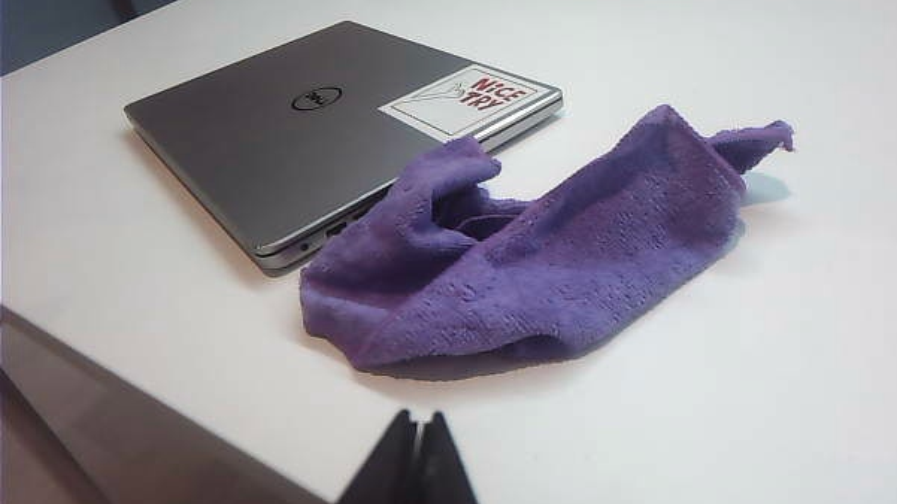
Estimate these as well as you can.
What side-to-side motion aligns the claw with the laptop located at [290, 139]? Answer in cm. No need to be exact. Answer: 14 centimetres to the left
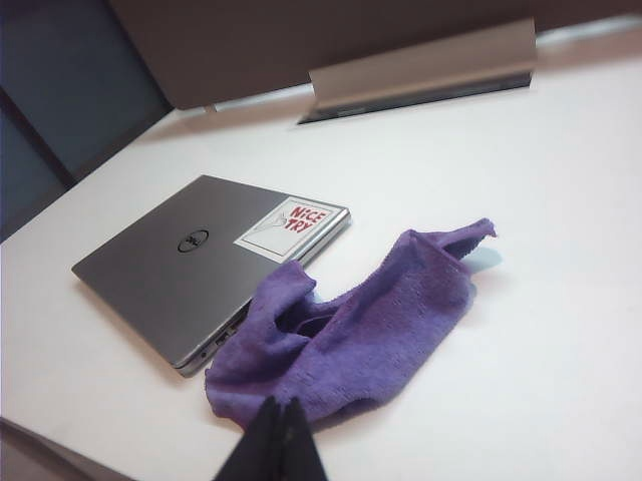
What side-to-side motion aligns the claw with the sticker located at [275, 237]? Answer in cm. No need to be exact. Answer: 5 centimetres to the left
